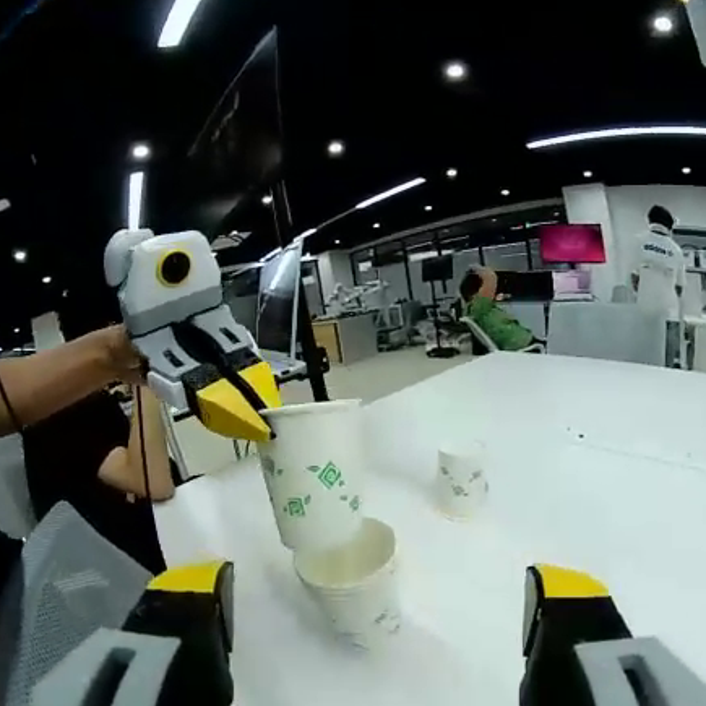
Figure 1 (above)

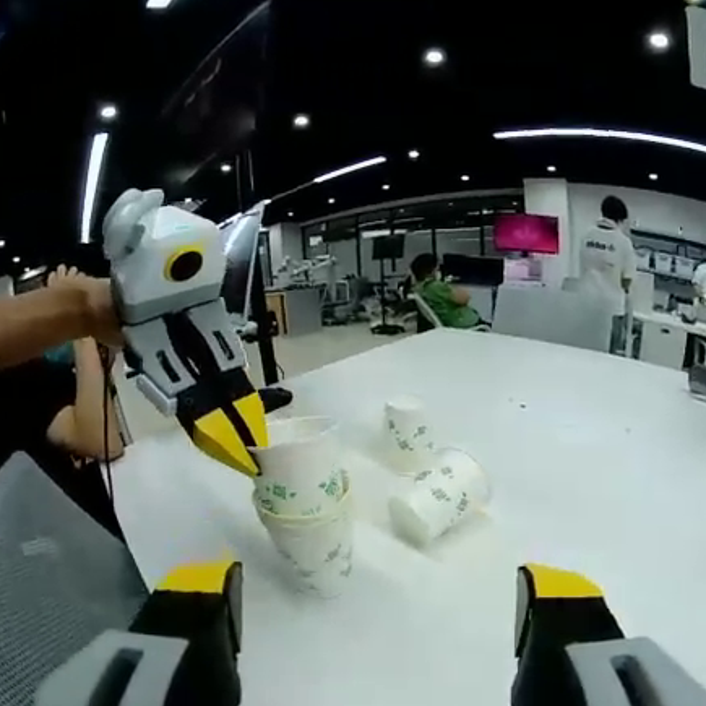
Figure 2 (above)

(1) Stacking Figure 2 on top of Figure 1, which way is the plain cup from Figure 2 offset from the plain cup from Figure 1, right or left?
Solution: left
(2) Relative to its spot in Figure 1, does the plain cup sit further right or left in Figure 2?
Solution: left
